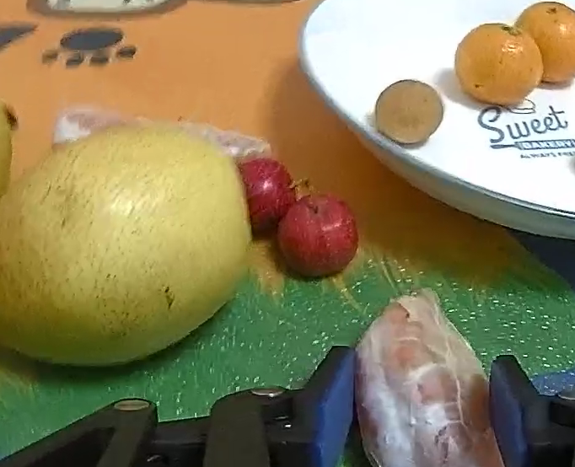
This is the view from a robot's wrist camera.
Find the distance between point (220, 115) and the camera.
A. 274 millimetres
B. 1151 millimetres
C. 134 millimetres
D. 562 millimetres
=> A
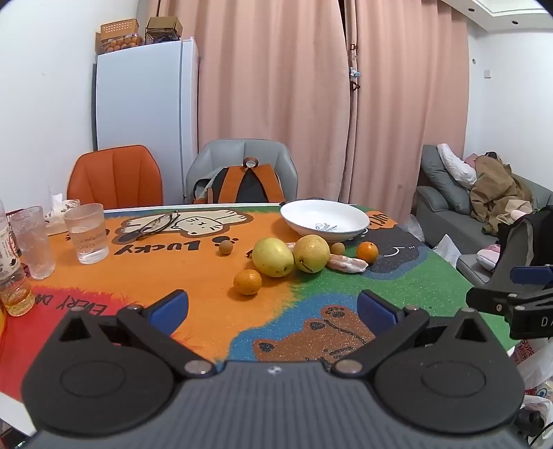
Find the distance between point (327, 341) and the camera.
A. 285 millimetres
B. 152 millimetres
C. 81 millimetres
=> A
